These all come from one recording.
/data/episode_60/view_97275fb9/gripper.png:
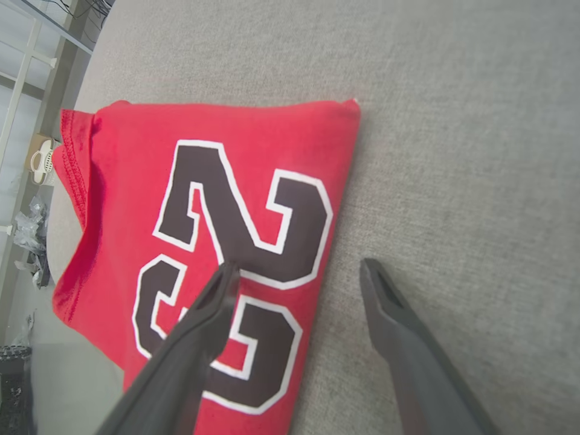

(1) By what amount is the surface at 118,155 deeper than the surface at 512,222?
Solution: ~0.100 m
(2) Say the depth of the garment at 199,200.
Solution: ~0.125 m
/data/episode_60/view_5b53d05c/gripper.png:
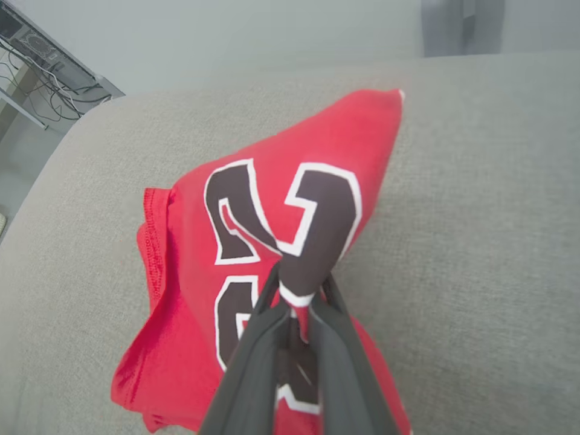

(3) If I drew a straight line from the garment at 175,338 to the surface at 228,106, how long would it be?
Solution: ~0.247 m
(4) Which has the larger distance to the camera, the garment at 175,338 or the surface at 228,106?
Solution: the surface at 228,106
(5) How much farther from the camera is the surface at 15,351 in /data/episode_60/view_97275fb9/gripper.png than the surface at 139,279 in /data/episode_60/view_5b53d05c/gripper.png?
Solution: 1.282 m
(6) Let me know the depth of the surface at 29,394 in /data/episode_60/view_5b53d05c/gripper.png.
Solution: ~0.291 m
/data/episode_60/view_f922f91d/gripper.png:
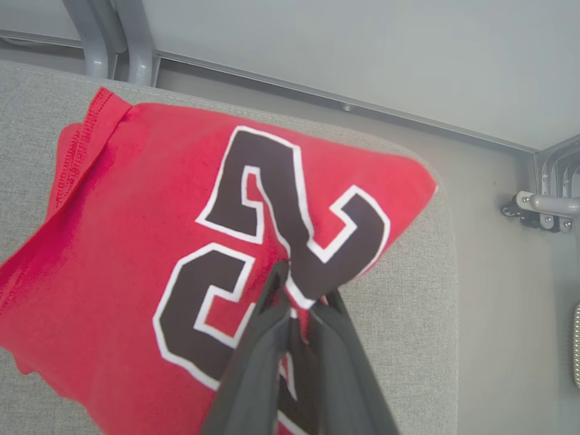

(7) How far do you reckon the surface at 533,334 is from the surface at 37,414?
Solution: ~0.777 m
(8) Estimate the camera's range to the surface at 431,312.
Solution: ~0.260 m
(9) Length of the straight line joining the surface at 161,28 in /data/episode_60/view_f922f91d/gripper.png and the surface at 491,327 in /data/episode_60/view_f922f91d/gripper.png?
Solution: ~0.788 m
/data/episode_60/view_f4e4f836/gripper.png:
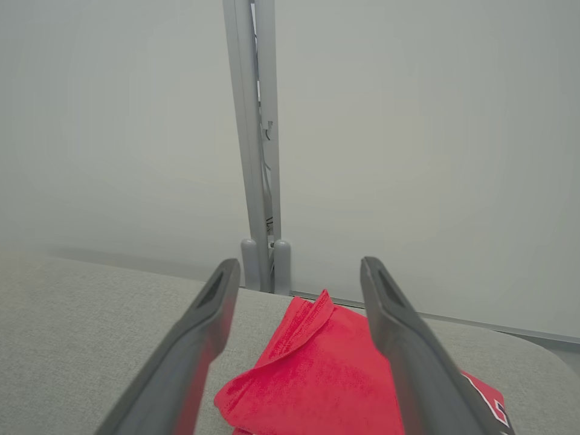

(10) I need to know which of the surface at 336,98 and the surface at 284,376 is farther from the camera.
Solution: the surface at 336,98
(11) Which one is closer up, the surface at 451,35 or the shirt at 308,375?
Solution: the shirt at 308,375
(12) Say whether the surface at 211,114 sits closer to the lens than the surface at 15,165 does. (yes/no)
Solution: yes
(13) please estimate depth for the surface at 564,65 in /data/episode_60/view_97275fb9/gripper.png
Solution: ~0.080 m
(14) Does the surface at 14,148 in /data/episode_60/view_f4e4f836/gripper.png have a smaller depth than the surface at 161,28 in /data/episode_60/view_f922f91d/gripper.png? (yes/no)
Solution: no
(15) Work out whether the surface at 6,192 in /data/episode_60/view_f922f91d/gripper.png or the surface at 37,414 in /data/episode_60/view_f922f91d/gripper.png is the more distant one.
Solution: the surface at 6,192 in /data/episode_60/view_f922f91d/gripper.png
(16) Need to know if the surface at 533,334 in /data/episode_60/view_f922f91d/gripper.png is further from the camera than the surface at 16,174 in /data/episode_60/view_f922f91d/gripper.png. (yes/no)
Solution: yes
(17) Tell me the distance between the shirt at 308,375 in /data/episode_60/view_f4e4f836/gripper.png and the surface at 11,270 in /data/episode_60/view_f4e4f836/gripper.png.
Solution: ~0.488 m
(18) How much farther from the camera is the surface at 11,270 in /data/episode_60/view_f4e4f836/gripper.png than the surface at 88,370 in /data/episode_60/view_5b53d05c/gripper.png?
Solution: 0.181 m
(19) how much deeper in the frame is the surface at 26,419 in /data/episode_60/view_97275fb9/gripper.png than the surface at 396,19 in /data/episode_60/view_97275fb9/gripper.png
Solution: ~1.292 m
